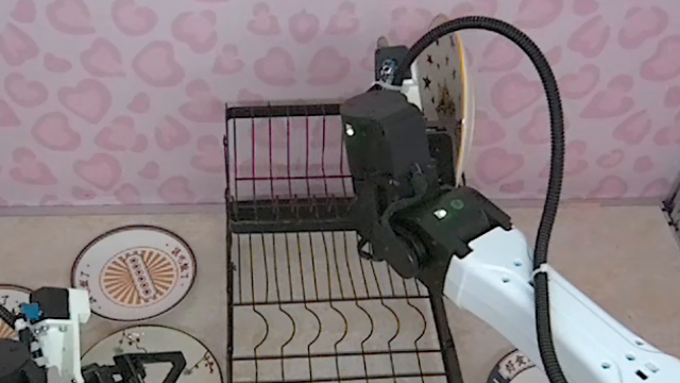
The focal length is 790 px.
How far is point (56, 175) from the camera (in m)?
1.225
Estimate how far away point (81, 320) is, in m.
0.723
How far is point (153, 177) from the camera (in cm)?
122.3
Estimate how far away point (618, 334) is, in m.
0.556
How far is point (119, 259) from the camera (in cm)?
116.6
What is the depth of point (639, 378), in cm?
53.0
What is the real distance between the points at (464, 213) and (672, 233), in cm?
74.7
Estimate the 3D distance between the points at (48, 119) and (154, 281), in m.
0.278
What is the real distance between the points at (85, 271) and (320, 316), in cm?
34.5
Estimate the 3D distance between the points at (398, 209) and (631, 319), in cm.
60.3
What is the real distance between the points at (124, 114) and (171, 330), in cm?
32.0
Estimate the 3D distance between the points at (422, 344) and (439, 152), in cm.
35.6
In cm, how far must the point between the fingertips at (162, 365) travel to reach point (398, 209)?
28.7
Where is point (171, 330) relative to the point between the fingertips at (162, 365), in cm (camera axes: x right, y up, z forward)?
-2.2, 1.6, 28.6
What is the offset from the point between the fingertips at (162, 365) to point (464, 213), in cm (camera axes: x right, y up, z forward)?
26.0, 13.8, -15.3
